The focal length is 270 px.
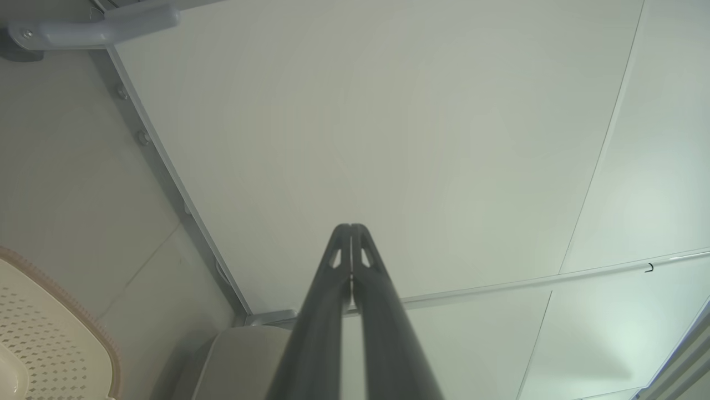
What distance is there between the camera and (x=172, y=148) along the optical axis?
0.657 meters

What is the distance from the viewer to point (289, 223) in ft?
2.583

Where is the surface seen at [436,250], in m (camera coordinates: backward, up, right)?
(-0.830, -0.178, 0.253)

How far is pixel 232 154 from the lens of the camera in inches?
26.31

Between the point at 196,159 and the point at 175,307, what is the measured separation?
1.285 feet

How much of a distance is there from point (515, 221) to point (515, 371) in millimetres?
837

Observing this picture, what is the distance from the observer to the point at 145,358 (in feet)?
1.894

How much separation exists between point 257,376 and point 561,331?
1103mm

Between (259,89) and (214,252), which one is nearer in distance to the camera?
(259,89)

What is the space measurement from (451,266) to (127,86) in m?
0.978

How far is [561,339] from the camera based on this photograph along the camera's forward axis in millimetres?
1029

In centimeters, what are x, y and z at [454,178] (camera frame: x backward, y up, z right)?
(-70.3, 3.7, 26.0)

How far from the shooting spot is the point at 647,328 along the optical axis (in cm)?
100.1

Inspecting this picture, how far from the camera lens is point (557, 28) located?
0.516 metres

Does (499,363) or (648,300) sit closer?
(648,300)

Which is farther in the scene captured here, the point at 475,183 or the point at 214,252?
the point at 214,252

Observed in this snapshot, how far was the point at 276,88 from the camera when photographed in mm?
586

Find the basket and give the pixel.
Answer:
(50, 334)
